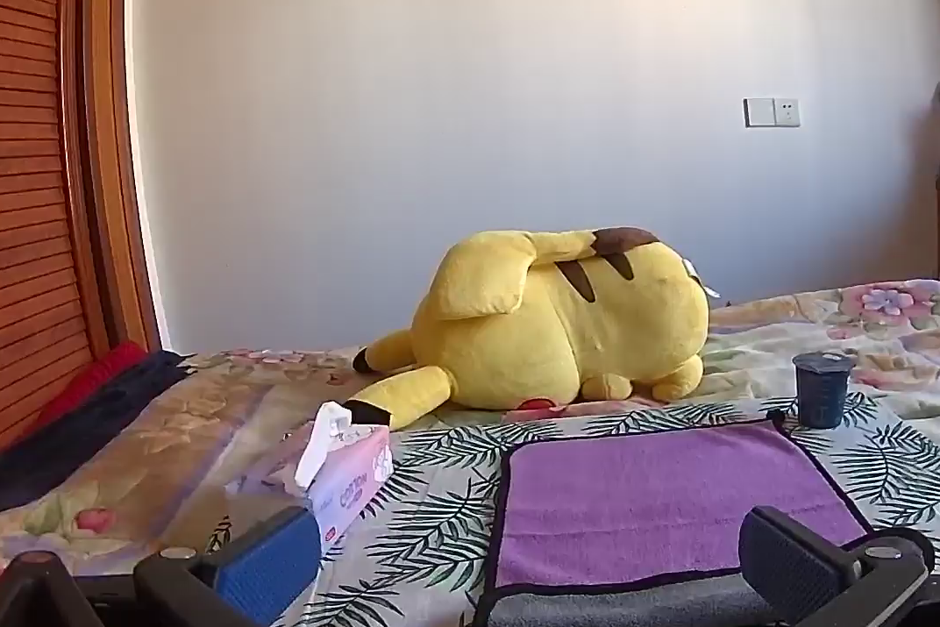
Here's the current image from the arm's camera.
Q: If someone pokes the right side of the dark blue cup from the camera's perspective, does it slide closer or farther with respect to the grey underside?
A: closer
Q: Which way, right or left, should the view swing so the shot moves off the yellow plush toy and onto the dark blue cup?
A: right
Q: Starting at the camera, which would the arm touch after the shorter straight move, the dark blue cup or the grey underside?
A: the grey underside
Q: Drag the purple towel located at column 660, row 500 horizontally toward the nearest side edge of the frame. Which of its sides is at the front, right or left?
A: right
